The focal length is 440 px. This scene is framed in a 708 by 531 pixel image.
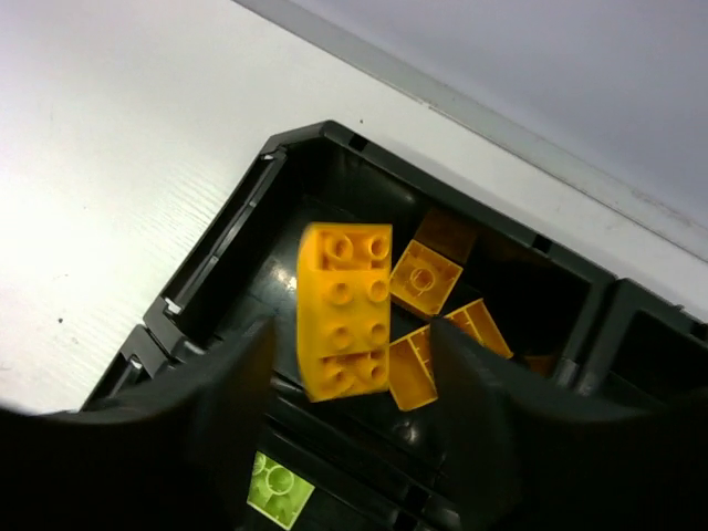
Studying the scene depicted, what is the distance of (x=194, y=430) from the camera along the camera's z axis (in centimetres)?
7.7

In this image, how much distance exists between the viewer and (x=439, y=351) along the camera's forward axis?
4.96 inches

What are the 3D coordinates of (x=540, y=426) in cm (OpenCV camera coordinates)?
(2.5, 2.1, 5.7)

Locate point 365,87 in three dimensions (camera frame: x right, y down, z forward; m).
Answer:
(0.010, -0.116, 0.286)

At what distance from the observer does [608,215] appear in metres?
0.27

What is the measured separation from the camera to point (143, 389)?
8.4cm

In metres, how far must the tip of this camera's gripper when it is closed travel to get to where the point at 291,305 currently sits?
0.10

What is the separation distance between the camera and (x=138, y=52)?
28.8 centimetres

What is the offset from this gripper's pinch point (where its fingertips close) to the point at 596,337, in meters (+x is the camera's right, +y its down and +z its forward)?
(0.095, 0.008, 0.018)

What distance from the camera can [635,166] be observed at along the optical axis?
273mm

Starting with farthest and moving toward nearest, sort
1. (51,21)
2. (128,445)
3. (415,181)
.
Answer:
1. (51,21)
2. (415,181)
3. (128,445)

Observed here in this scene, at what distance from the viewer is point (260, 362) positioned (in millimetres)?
126

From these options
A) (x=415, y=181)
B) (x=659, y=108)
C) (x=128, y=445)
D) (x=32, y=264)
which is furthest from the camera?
(x=32, y=264)

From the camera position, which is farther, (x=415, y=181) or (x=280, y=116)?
(x=280, y=116)

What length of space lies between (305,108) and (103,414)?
248 millimetres

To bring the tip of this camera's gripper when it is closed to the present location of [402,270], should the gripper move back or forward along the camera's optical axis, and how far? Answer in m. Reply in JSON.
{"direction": "forward", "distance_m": 0.081}

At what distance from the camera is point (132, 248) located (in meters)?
0.25

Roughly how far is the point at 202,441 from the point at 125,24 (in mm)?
314

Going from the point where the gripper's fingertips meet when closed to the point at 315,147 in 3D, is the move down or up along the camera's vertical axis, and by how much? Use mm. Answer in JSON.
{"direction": "up", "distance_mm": 75}

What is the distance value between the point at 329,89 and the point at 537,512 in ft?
0.89

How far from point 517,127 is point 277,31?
17.6 centimetres

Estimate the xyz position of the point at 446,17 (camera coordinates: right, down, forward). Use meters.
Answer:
(0.056, -0.143, 0.250)

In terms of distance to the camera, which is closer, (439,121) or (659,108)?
(659,108)

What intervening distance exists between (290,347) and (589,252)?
0.616ft

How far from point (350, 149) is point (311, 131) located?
2.5cm

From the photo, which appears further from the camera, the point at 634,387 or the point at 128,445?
the point at 634,387

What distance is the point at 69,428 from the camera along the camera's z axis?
4.5 cm
